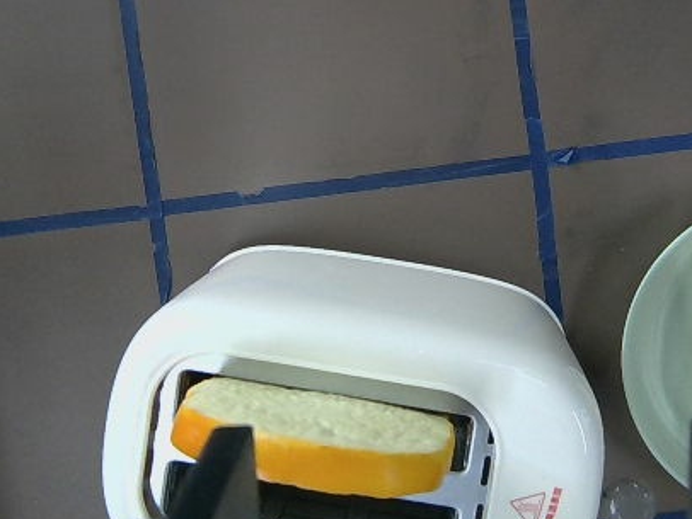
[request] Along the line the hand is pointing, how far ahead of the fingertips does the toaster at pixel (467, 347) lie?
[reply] roughly 7.3 inches
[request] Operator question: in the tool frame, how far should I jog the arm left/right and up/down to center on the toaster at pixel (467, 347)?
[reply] right: 0.5 inches, down: 1.7 inches
